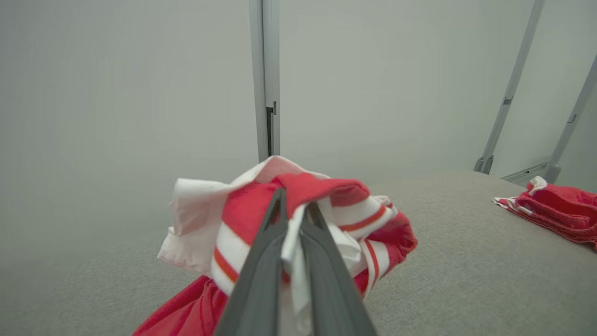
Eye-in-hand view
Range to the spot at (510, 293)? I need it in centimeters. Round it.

24

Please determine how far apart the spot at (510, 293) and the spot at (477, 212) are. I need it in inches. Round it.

7

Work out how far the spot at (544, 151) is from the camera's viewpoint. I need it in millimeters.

1239

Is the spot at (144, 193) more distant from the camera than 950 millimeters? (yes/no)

No

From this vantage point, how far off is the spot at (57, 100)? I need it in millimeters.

454

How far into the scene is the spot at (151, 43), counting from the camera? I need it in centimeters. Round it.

48

